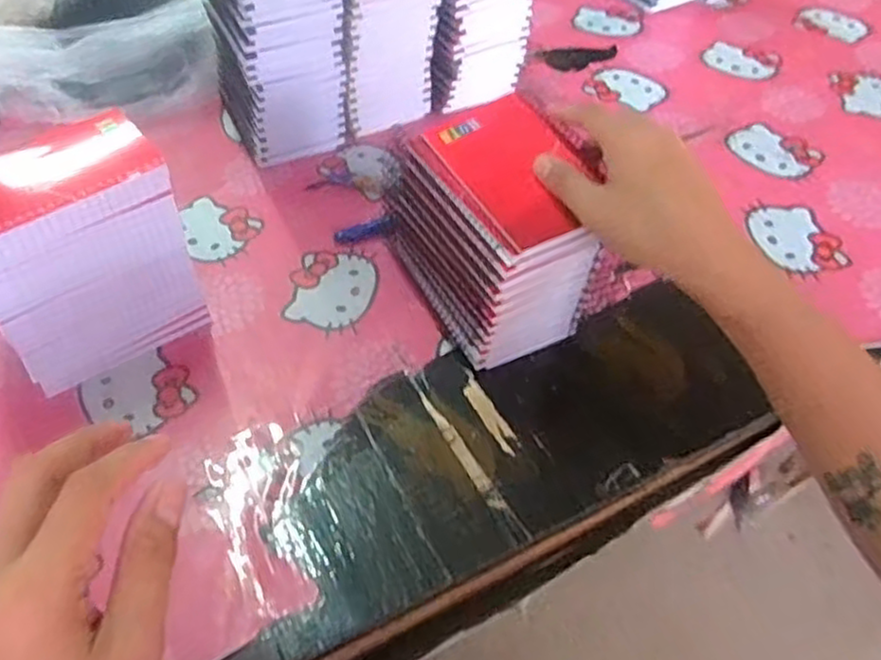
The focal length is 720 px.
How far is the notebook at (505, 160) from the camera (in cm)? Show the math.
Endpoints: (465, 110), (571, 231)
True size ≈ 11.0 cm
Size in pixels = sqrt((571 - 465)^2 + (231 - 110)^2) = 161 px
Depth = focal length * true size / size in pixels = 720 * 11.0 / 161 = 49.2 cm
